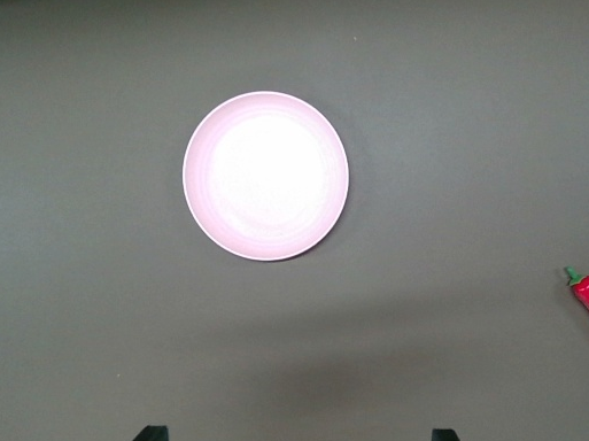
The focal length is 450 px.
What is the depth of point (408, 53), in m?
0.530
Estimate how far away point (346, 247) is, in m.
0.556
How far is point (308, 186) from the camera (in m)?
0.543
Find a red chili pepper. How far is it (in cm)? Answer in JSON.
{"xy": [587, 287], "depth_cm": 53.4}
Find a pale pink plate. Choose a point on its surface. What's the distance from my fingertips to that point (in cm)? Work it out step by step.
Where the fingertips would meet: pixel (301, 437), depth ≈ 16.4 cm
Pale pink plate: pixel (265, 169), depth ≈ 54.2 cm
Ahead = object depth - fingertip depth = 54.2 - 16.4 = 37.8 cm
Right of the fingertips ≈ -6.7 cm
Down from the fingertips ≈ -18.4 cm
Total distance = √(ahead² + right² + down²) = √(37.8² + (-6.7)² + (-18.4)²) = 42.6 cm
